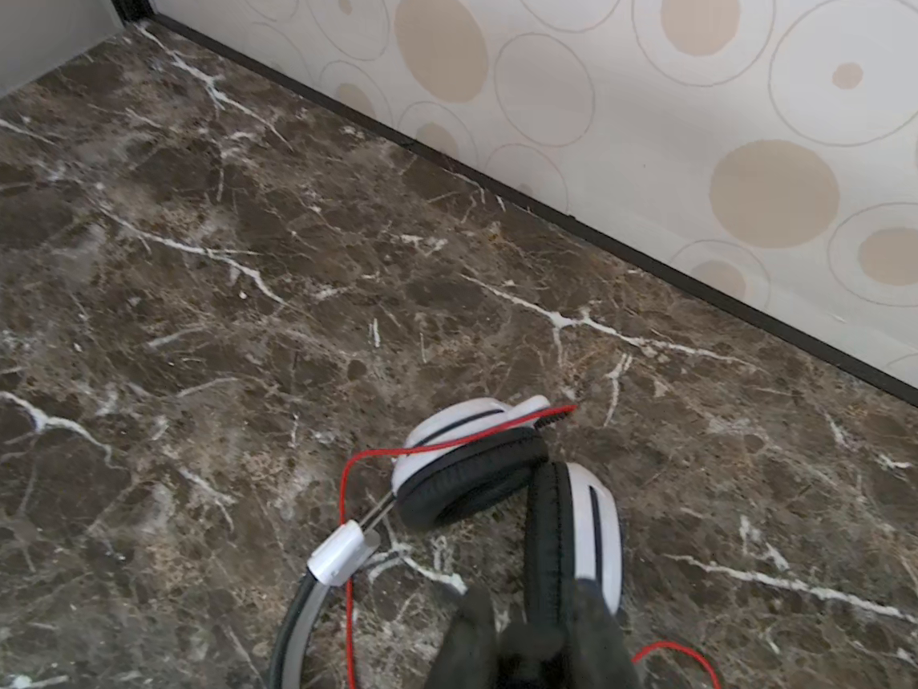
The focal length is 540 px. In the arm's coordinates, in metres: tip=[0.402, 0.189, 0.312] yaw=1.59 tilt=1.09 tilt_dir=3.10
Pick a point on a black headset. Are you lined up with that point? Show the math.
Black headset: at (455, 480)
Going straight down, the gripper lands at: (526, 610)
Gap right in the picture ≈ -0.017 m
Gap up in the picture ≈ 0.088 m
Picture right, in the arm's axes = (cos(yaw), sin(yaw)) = (cos(1.59), sin(1.59)) = (-0.019, 1.000)
Picture up, in the arm's axes = (-sin(yaw), cos(yaw)) = (-1.000, -0.019)
Move = gap right * picture right + gap up * picture up = -0.017 * (-0.019, 1.000) + 0.088 * (-1.000, -0.019) = (-0.088, -0.019) m
Goal = tip + move = (0.402, 0.189) + (-0.088, -0.019) = (0.314, 0.170) m
Distance to move = sqrt((-0.088)^2 + (-0.019)^2) = 0.090 m
Lined up (within 0.02 m)? 0.090 >= 0.02, so no
